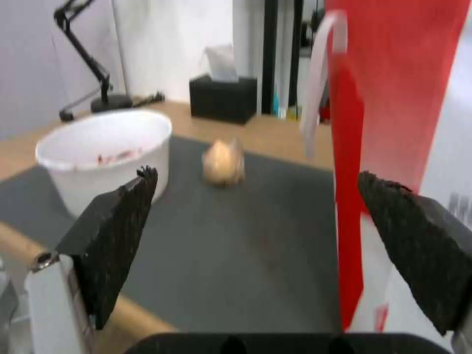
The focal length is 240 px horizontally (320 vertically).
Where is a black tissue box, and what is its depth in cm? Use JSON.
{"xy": [215, 100], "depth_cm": 78.0}
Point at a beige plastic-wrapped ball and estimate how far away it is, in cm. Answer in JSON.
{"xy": [223, 161], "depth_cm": 47.1}
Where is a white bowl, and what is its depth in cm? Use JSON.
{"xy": [69, 151], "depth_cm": 47.3}
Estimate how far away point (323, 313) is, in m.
0.290
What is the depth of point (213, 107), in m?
0.793
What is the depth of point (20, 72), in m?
1.016
